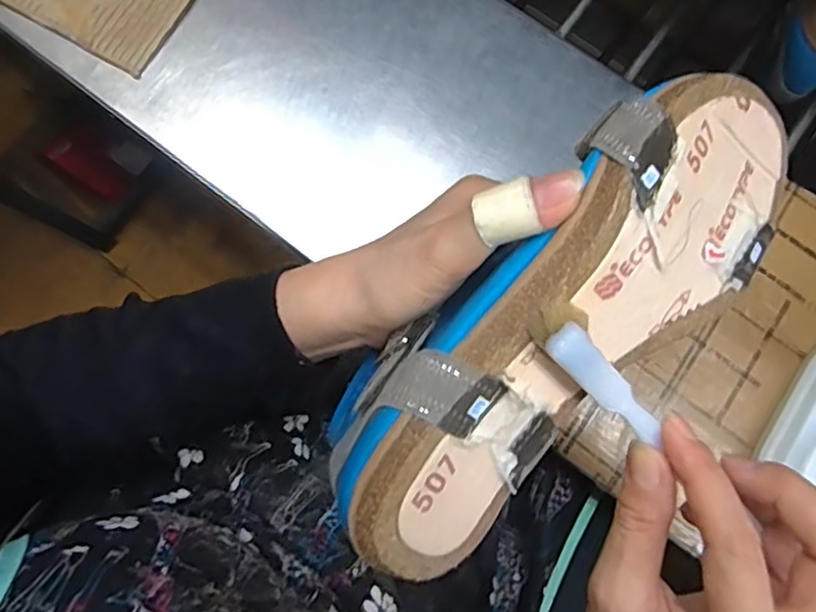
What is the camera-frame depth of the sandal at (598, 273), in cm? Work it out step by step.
Edge pixels: (343, 525), (769, 99)
Physical size across the view ≈ 23.3 cm
Apparent size = √((769 - 343)² + (525 - 99)²) = 602 px
Focal length ≈ 620 px
Depth = focal length · physical size / apparent size = 620 · 23.3 / 602 = 24.0 cm
